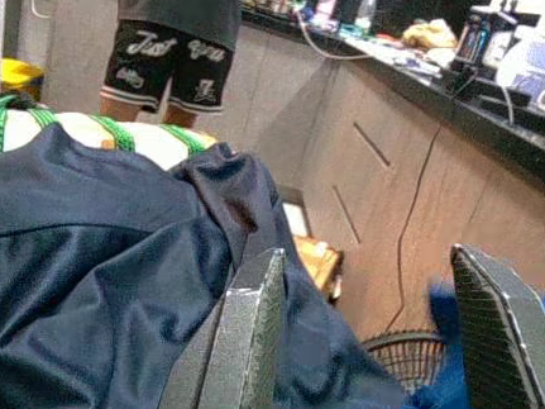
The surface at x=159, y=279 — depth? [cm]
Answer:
In this image, the depth of the surface at x=159, y=279 is roughly 27.3 centimeters.
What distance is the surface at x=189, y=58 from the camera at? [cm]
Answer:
In this image, the depth of the surface at x=189, y=58 is roughly 119.7 centimeters.
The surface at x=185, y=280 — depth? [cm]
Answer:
From the viewpoint of this photo, the surface at x=185, y=280 is 28.0 centimeters away.
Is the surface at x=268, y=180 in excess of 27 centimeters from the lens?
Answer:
yes
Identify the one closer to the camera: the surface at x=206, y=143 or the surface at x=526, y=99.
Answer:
Depth-wise, of the surface at x=206, y=143 and the surface at x=526, y=99, the nearer is the surface at x=206, y=143.
